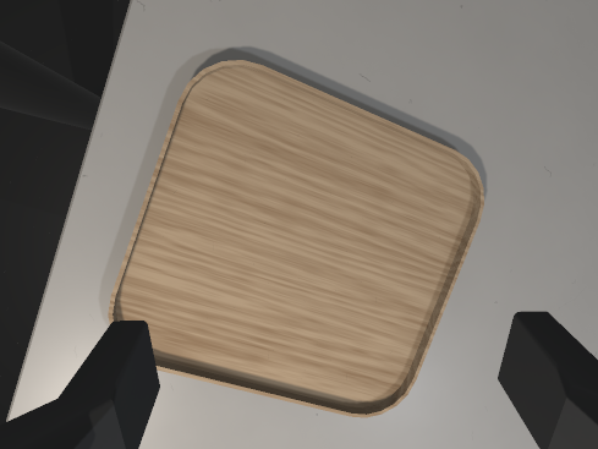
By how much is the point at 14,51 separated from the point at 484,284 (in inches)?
26.32

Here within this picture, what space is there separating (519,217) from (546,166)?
0.051m

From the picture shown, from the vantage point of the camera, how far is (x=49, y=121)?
111.3cm

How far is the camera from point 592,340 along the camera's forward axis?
41.9cm

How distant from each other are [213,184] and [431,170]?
0.593 feet

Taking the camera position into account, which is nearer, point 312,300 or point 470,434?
point 312,300

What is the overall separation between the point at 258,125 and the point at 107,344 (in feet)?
0.809

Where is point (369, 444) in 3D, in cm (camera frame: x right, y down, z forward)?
(6.5, 20.2, 38.4)

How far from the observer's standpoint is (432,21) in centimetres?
33.7

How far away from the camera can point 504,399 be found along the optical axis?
40.8 cm

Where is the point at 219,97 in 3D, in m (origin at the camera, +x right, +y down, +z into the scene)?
(-0.059, -0.095, 0.310)

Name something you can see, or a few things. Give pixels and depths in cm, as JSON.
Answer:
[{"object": "tray", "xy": [296, 244], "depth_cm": 33.9}]

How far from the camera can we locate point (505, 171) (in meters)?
0.371

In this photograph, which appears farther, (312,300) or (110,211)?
(312,300)

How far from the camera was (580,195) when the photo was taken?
1.280 feet

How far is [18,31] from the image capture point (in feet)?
3.504

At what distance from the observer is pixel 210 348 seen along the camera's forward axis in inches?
13.28

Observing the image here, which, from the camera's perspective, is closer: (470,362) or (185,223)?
(185,223)
